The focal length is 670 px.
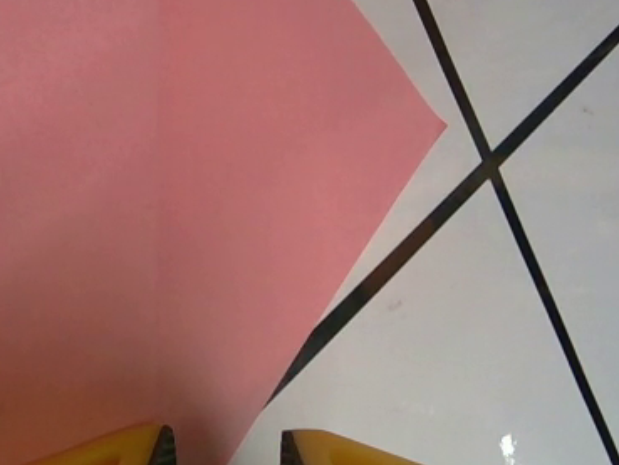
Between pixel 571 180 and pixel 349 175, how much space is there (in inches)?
2.85

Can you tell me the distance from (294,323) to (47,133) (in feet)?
0.17

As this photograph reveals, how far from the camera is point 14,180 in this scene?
0.08 metres

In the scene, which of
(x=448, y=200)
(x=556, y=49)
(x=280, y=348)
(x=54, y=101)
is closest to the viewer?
(x=54, y=101)

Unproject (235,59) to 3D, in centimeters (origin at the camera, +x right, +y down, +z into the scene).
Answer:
(-1.2, -2.8, 10.5)

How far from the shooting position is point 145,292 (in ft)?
0.31

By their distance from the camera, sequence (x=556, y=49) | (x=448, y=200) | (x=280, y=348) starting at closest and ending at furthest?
(x=280, y=348) → (x=448, y=200) → (x=556, y=49)

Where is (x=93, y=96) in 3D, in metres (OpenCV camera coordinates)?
(-0.030, -0.019, 0.089)

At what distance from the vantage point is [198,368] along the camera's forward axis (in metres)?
0.10

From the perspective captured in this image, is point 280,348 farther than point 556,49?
No

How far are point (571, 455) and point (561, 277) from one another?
42mm

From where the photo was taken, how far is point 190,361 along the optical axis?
0.325ft

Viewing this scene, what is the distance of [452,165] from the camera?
139 mm

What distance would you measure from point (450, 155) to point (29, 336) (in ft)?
0.30

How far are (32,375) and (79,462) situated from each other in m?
0.01

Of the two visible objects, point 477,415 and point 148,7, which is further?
point 477,415

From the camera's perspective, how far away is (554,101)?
6.46 inches

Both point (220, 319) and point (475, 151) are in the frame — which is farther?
point (475, 151)

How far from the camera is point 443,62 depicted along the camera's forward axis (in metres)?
0.14

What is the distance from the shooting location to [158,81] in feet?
0.32

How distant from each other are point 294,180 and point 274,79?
17 millimetres

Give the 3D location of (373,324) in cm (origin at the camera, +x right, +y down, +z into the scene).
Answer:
(1.1, 1.7, 12.4)

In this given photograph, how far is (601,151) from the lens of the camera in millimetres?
177
